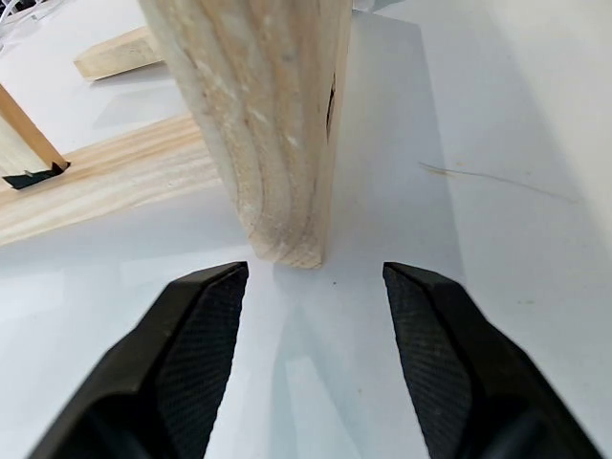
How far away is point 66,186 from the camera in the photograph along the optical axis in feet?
0.46

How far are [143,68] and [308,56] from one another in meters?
0.27

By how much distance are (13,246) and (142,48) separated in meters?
0.18

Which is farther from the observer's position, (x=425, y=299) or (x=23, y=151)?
(x=23, y=151)

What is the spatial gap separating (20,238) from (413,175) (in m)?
0.21

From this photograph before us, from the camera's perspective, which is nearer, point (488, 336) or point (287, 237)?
point (488, 336)

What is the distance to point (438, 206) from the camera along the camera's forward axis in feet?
0.43

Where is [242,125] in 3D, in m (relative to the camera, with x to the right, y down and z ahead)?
(-0.017, -0.030, 0.070)

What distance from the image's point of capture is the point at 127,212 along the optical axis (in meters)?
0.16

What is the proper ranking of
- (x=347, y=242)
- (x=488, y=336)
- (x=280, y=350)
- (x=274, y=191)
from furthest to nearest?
(x=347, y=242)
(x=280, y=350)
(x=274, y=191)
(x=488, y=336)

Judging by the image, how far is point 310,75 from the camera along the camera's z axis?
6.3 centimetres

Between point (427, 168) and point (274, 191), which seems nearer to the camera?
point (274, 191)

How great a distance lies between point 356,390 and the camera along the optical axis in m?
0.10

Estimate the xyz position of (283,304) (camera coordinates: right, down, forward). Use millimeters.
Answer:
(-12, 22, 116)

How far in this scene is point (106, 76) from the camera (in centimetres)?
25.4

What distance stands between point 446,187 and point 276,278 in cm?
9.0

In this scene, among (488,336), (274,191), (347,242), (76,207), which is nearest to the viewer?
(488,336)

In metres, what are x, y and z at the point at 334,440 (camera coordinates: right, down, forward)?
(0.007, 0.059, 0.090)

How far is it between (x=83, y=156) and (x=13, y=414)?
12.1cm

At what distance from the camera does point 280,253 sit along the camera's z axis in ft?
0.37

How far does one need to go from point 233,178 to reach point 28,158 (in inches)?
4.79

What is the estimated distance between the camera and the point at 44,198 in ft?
0.47

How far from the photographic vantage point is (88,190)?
0.470 feet
